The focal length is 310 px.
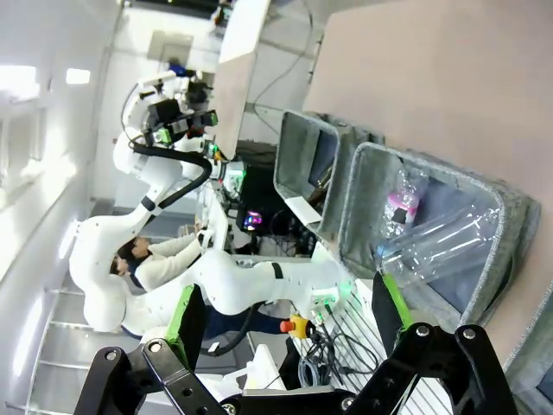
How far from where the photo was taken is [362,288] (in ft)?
1.636

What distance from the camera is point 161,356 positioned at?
9.3cm

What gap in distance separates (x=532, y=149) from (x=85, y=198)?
17.458 feet

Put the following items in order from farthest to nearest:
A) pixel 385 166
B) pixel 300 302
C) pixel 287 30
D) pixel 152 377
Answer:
pixel 287 30
pixel 300 302
pixel 385 166
pixel 152 377

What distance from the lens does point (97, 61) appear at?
3.749 m

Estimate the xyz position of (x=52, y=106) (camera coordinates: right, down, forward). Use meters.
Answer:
(-2.333, -1.107, 2.540)

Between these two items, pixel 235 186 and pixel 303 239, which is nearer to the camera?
pixel 235 186

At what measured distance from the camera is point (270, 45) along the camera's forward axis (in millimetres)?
2619

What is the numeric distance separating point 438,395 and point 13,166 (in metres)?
2.951

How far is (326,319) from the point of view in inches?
36.03

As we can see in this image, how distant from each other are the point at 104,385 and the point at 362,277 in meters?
0.492

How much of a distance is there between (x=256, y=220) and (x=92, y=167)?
374.1 cm

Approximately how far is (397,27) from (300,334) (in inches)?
36.80

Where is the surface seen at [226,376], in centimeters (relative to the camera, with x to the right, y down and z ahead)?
(-19.4, 63.1, 109.7)

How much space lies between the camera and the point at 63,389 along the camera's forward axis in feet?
6.997

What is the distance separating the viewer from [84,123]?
3764mm

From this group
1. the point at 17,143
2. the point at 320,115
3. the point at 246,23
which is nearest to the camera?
the point at 320,115

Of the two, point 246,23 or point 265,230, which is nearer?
point 246,23

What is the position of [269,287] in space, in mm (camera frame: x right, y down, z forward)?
(-21, 199, 832)

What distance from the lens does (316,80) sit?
869 millimetres

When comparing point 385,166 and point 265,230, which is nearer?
point 385,166

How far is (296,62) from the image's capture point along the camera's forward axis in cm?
269.3

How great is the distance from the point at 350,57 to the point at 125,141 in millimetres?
570
